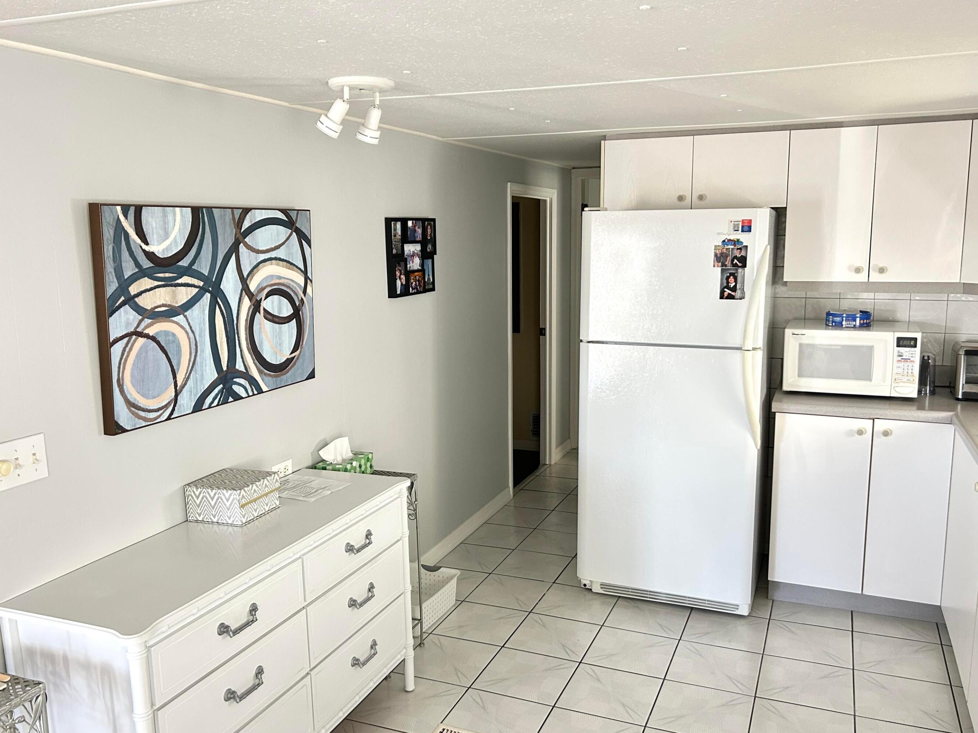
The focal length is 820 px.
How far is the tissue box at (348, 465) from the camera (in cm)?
316.1
